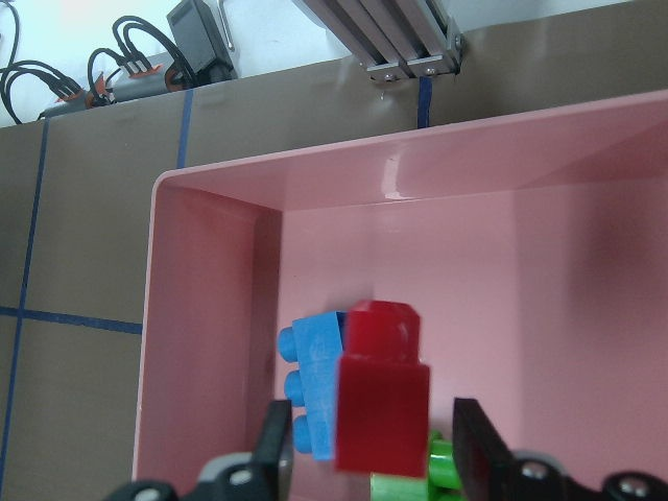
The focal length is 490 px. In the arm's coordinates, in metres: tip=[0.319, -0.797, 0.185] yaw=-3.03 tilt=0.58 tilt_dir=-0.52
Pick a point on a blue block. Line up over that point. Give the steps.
Blue block: at (311, 343)
Spot straight below the gripper: (371, 425)
Error right in the image ≈ -0.108 m
Error up in the image ≈ 0.032 m
Image right, in the arm's axes = (cos(yaw), sin(yaw)) = (cos(-3.03), sin(-3.03)) = (-0.994, -0.111)
Image up, in the arm's axes = (-sin(yaw), cos(yaw)) = (0.111, -0.994)
Move = error right × image right + error up × image up = -0.108 × (-0.994, -0.111) + 0.032 × (0.111, -0.994) = (0.111, -0.020) m
New position = tip + move = (0.319, -0.797) + (0.111, -0.020) = (0.430, -0.817) m
Distance to move = √(0.111² + (-0.020)²) = 0.113 m
Lined up to begin with (within 0.02 m)? 0.113 ≥ 0.02, so no
